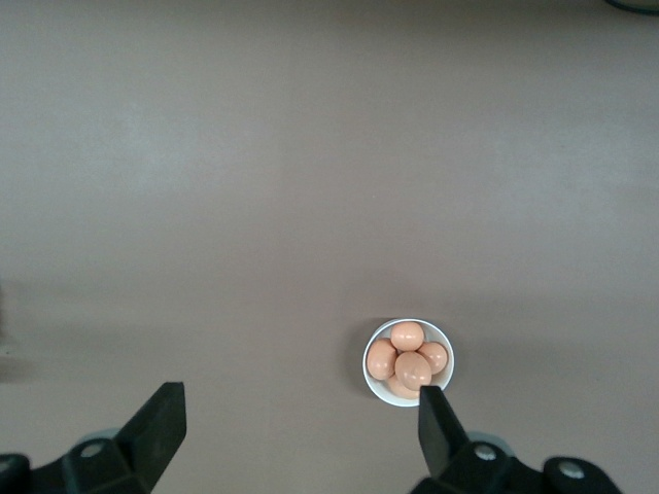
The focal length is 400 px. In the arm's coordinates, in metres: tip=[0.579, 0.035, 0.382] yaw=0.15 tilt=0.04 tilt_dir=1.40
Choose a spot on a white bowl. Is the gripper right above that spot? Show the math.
White bowl: at (434, 333)
Spot straight below the gripper: (317, 271)
Offset right in the image ≈ 0.153 m
Offset up in the image ≈ -0.083 m
Image right, in the arm's axes = (cos(yaw), sin(yaw)) = (cos(0.15), sin(0.15)) = (0.989, 0.149)
Image up, in the arm's axes = (-sin(yaw), cos(yaw)) = (-0.149, 0.989)
Move = offset right * image right + offset up * image up = 0.153 * (0.989, 0.149) + (-0.083) * (-0.149, 0.989) = (0.164, -0.059) m
New position = tip + move = (0.579, 0.035) + (0.164, -0.059) = (0.743, -0.024) m
Distance to move = sqrt(0.164^2 + (-0.059)^2) = 0.174 m
Lined up (within 0.02 m)? 0.174 >= 0.02, so no
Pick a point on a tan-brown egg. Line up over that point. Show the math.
Tan-brown egg: at (408, 334)
Spot straight below the gripper: (317, 271)
Offset right in the image ≈ 0.115 m
Offset up in the image ≈ -0.077 m
Image right, in the arm's axes = (cos(yaw), sin(yaw)) = (cos(0.15), sin(0.15)) = (0.989, 0.149)
Image up, in the arm's axes = (-sin(yaw), cos(yaw)) = (-0.149, 0.989)
Move = offset right * image right + offset up * image up = 0.115 * (0.989, 0.149) + (-0.077) * (-0.149, 0.989) = (0.125, -0.059) m
New position = tip + move = (0.579, 0.035) + (0.125, -0.059) = (0.704, -0.024) m
Distance to move = sqrt(0.125^2 + (-0.059)^2) = 0.138 m
Lined up already (within 0.02 m)? 0.138 >= 0.02, so no
